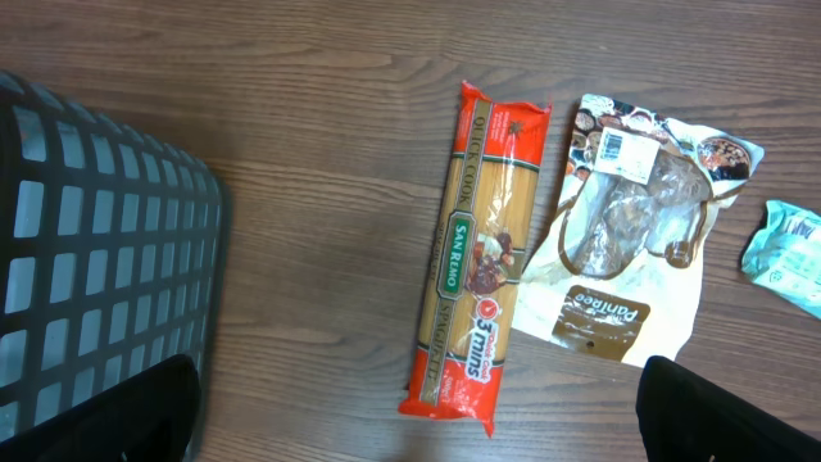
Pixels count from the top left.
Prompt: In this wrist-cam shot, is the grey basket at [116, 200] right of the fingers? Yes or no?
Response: no

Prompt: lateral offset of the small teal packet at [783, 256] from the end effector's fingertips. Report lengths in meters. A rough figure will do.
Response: right by 0.33 meters

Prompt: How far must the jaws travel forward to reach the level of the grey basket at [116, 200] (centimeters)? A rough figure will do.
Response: 16 centimeters

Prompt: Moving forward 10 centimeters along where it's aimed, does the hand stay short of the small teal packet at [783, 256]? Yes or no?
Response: yes

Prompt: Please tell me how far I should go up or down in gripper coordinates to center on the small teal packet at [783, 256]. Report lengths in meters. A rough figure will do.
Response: down by 0.11 meters

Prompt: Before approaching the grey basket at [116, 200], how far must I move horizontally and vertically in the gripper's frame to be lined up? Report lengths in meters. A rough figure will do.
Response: left by 0.18 meters; down by 0.02 meters

